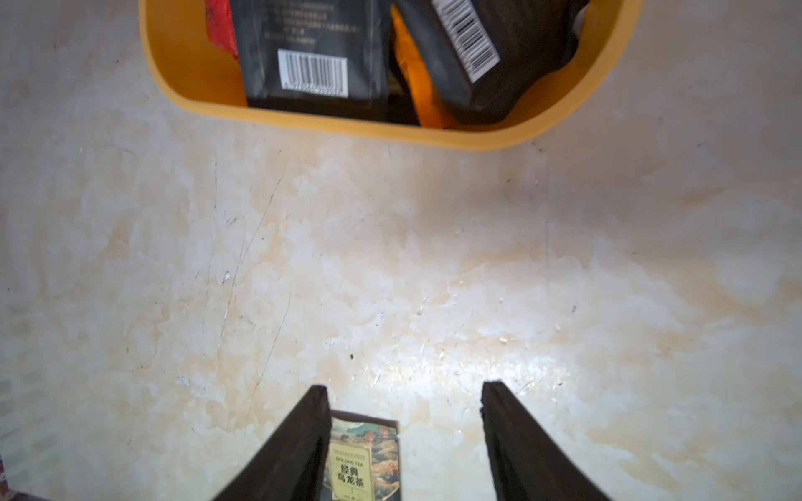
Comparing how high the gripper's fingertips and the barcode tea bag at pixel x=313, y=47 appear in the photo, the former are lower.
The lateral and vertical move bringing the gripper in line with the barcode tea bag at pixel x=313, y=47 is 45 millimetres left and 108 millimetres up.
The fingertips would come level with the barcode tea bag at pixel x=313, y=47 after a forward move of 100 millimetres.
